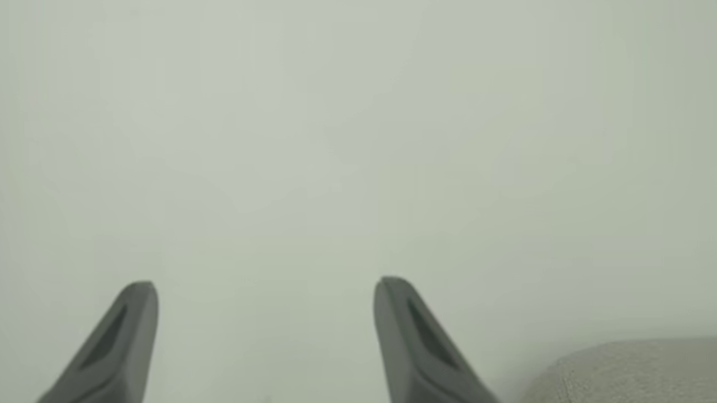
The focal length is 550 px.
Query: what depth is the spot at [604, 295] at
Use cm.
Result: Looks like 53 centimetres.
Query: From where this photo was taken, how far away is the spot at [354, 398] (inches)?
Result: That's 23 inches.
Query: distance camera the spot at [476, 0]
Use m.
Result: The spot at [476, 0] sits about 0.45 metres away.
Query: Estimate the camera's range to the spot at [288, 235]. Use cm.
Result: Around 52 centimetres.
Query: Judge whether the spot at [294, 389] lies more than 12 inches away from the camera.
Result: yes
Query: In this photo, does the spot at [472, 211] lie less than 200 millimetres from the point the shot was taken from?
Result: no
